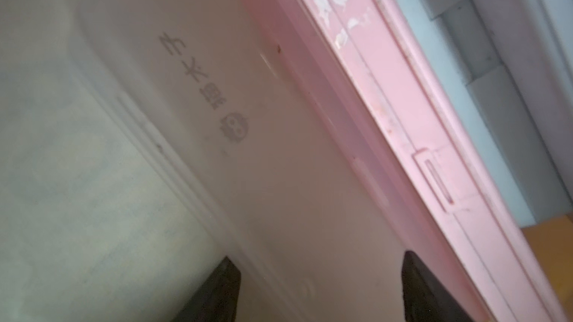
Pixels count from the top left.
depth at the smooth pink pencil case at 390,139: 10cm
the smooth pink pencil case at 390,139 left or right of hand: Right
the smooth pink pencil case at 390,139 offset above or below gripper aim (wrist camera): Up: 4cm
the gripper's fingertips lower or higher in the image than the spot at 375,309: Higher
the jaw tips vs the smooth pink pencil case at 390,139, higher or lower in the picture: Lower
